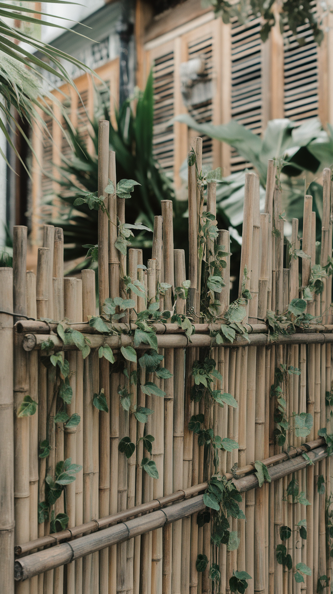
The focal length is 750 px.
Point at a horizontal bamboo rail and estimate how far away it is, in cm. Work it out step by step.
Location: (157, 501)
Opposite edges: (15, 551), (323, 442)
Span in pixels = sqrt((323 - 15)**2 + (551 - 442)**2) = 327 px
Physical span ~ 94.1 cm
Depth = focal length * physical span / span in pixels = 750 * 94.1 / 327 = 215.8 cm
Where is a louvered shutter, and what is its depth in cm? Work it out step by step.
Location: (245, 81)
Opposite edges: (242, 169), (247, 23)
Span in pixels = sqrt((247 - 242)**2 + (169 - 23)**2) = 146 px
Physical span ~ 93.6 cm
Depth = focal length * physical span / span in pixels = 750 * 93.6 / 146 = 480.8 cm
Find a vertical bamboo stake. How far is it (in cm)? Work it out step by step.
Location: (112, 232)
Opposite edges: (110, 150), (114, 296)
Span in pixels = sqrt((114 - 110)**2 + (296 - 150)**2) = 146 px
Physical span ~ 41.6 cm
Depth = focal length * physical span / span in pixels = 750 * 41.6 / 146 = 213.7 cm
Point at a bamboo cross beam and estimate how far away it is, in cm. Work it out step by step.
Location: (142, 522)
Opposite edges: (14, 574), (325, 453)
Span in pixels = sqrt((325 - 14)**2 + (574 - 453)**2) = 334 px
Physical span ~ 92.4 cm
Depth = focal length * physical span / span in pixels = 750 * 92.4 / 334 = 207.5 cm
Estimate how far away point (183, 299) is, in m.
2.304
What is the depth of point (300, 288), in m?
2.880
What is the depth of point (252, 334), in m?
2.515
